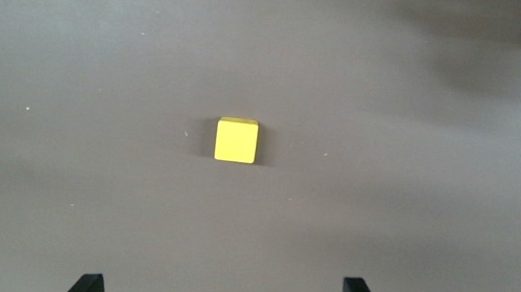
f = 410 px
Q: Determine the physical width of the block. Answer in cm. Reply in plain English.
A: Around 5.5 cm across.
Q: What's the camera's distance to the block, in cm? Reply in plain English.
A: It's roughly 50.4 cm from the lens.
